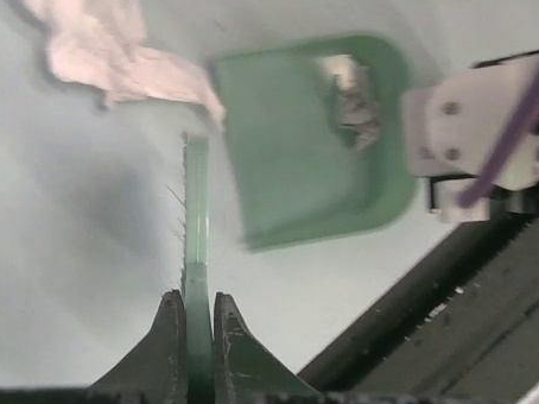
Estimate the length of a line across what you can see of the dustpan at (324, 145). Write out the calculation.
True size ≈ 14.7 cm
Edges: (305, 40), (341, 234)
Size in the image = sqrt((341 - 305)^2 + (234 - 40)^2) = 197 px
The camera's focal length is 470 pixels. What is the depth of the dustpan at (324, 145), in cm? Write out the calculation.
Depth = focal length * true size / size in the image = 470 * 14.7 / 197 = 35.1 cm
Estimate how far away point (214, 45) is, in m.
0.328
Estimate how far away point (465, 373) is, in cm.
38.9
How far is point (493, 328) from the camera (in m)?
0.386
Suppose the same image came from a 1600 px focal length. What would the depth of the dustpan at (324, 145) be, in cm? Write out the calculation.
Depth = focal length * true size / size in the image = 1600 * 14.7 / 197 = 119.4 cm
